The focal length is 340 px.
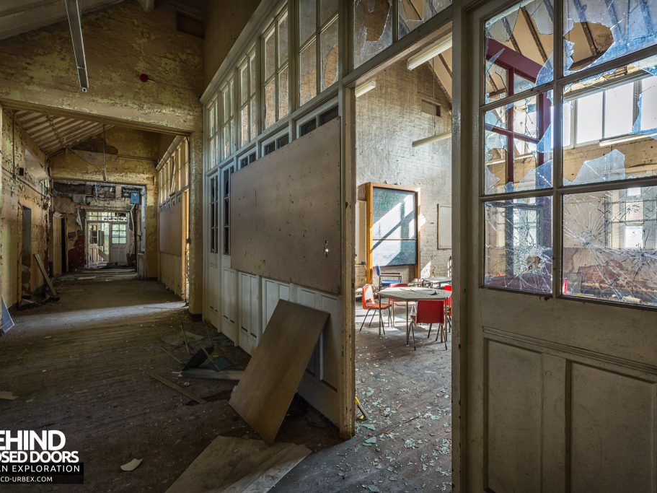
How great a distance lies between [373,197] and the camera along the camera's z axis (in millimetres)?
7979

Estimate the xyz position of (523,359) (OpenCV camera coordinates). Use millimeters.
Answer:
(887, 510, 1530)

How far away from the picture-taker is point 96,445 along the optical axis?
252 cm

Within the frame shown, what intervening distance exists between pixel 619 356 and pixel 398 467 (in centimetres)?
159

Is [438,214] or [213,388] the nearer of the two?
[213,388]

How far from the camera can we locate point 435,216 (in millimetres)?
9312

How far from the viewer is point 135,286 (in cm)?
1081

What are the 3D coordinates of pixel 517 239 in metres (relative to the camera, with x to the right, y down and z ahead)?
(0.89, -0.03, 1.58)

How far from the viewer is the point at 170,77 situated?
6.12 meters

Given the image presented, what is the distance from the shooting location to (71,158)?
10.8m

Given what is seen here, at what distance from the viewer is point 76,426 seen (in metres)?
2.78

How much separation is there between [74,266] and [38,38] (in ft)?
47.8

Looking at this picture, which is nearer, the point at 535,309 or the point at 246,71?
the point at 535,309

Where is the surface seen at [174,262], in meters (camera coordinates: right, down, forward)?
(-4.08, 0.42, 9.13)

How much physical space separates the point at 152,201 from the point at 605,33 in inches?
506

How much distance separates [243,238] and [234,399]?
6.40ft

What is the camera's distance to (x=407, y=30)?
2066 millimetres

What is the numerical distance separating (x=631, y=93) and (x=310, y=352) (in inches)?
94.0

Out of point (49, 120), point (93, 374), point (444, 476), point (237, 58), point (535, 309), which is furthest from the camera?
point (49, 120)

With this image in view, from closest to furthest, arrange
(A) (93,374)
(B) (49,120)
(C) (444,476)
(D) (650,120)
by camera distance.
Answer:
(D) (650,120), (C) (444,476), (A) (93,374), (B) (49,120)

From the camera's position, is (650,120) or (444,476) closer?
(650,120)

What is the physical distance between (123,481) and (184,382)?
148 cm

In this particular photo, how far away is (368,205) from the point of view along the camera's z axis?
7.90 metres
